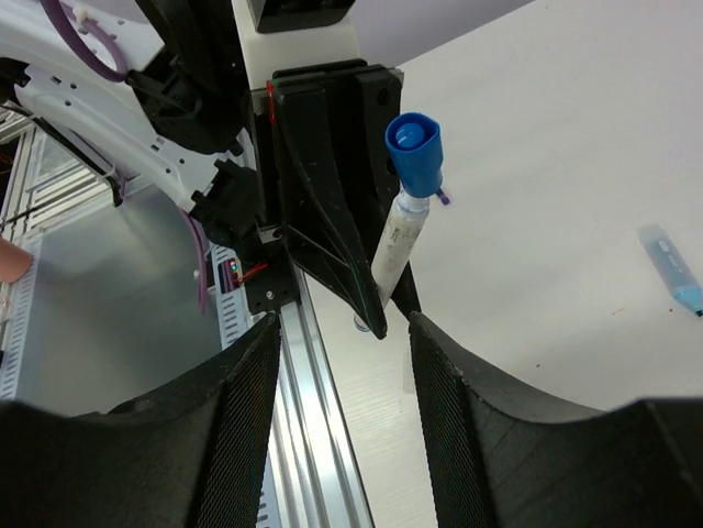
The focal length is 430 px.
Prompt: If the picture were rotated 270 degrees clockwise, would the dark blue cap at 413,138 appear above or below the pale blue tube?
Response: below

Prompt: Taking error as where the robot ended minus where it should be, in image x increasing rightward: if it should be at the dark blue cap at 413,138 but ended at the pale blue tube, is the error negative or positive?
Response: positive

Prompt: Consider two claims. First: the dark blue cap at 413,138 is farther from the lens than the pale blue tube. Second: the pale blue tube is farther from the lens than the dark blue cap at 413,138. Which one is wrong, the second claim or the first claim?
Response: the first claim

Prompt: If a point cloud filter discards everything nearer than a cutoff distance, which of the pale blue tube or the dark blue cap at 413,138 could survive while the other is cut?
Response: the pale blue tube

